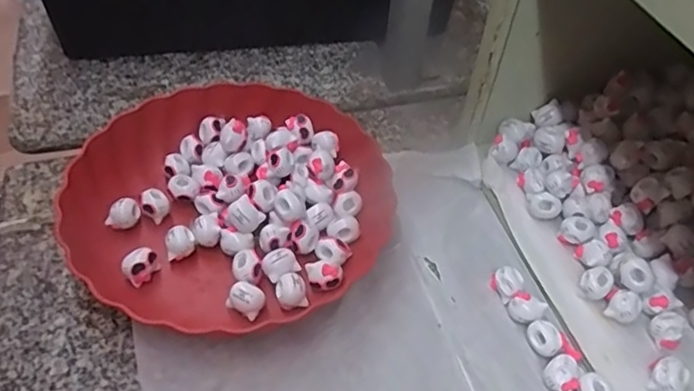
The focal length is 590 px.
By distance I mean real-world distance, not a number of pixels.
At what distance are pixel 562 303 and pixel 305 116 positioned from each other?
0.866 ft

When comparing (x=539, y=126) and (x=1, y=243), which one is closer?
(x=1, y=243)

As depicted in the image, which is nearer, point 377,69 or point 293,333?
point 293,333

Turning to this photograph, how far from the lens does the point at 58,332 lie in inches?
16.26

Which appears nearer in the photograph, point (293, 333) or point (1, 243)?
point (293, 333)

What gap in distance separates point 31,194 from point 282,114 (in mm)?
224

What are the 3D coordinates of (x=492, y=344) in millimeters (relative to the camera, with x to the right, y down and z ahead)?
(106, 108, 427)

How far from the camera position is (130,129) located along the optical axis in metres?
0.497

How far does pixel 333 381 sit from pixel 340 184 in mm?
167

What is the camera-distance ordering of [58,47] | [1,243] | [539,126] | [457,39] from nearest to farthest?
1. [1,243]
2. [539,126]
3. [58,47]
4. [457,39]

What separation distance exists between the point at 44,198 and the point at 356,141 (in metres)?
0.268

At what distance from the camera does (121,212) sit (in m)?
0.466

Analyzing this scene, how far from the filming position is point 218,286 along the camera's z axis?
0.438 metres

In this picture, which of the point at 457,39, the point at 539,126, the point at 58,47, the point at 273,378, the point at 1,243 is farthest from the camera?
the point at 457,39

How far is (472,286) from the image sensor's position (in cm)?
45.8

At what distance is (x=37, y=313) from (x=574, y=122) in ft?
1.514

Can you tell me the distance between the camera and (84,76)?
59.8 cm

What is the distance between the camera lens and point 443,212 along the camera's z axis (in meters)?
0.508

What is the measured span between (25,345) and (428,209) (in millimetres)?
326

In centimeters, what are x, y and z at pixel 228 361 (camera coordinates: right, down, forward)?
(-8.2, 11.5, 40.6)

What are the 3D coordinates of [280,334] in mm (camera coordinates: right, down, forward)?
(-48, 99, 419)

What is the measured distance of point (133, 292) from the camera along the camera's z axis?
43.7 centimetres

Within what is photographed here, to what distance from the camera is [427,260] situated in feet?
1.549
